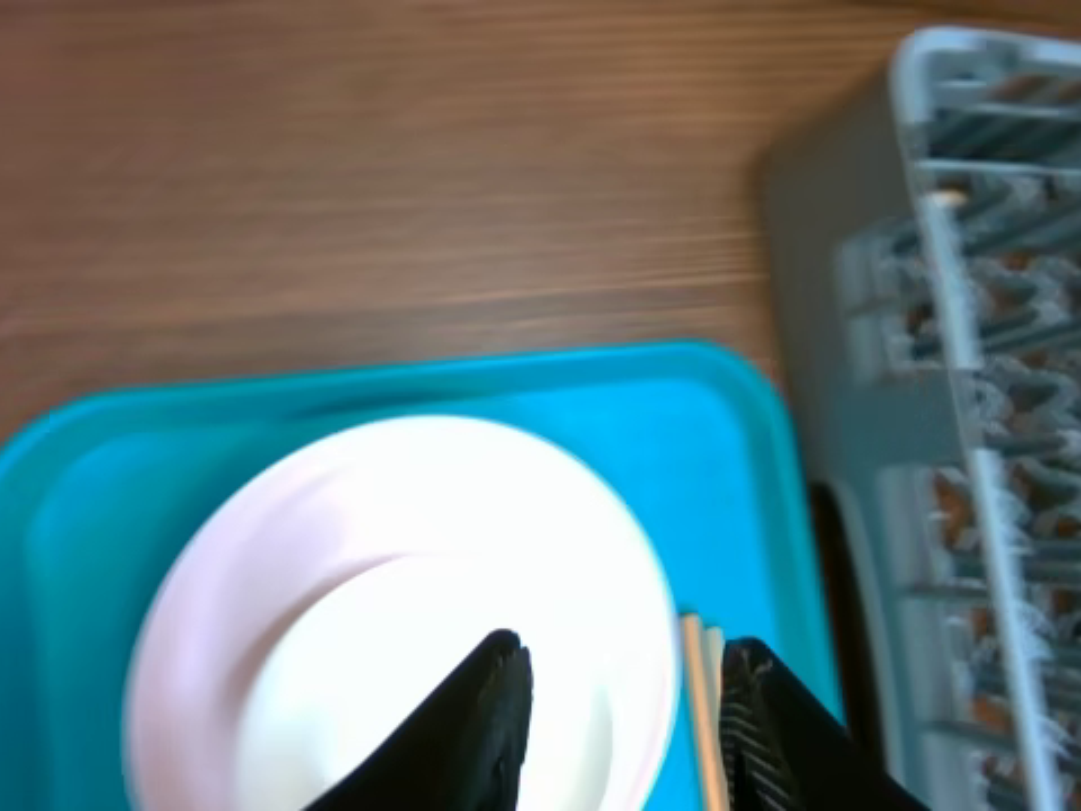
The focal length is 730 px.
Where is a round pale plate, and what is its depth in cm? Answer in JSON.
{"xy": [453, 492], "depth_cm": 26.6}
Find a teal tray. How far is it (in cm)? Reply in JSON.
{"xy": [102, 485], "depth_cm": 25.0}
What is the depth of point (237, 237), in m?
0.281
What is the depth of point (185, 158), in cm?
27.9
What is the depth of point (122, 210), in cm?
26.9
